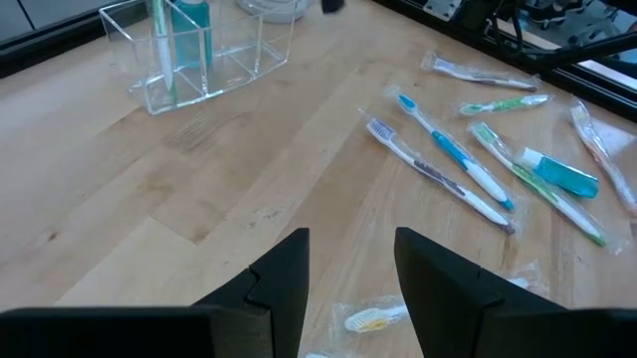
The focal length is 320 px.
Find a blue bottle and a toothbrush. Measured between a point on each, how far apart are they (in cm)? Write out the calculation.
Blue bottle: pixel (560, 174), depth ≈ 36.6 cm
Toothbrush: pixel (476, 172), depth ≈ 34.5 cm
Difference across the image ≈ 10.8 cm
Depth difference = 36.6 - 34.5 = 2.1 cm
Straight-line distance = √(difference across the image² + depth difference²) = √(10.8² + 2.1²) = 11.0 cm
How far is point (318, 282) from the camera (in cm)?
24.6
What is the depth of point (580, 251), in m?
0.321
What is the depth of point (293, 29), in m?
0.458
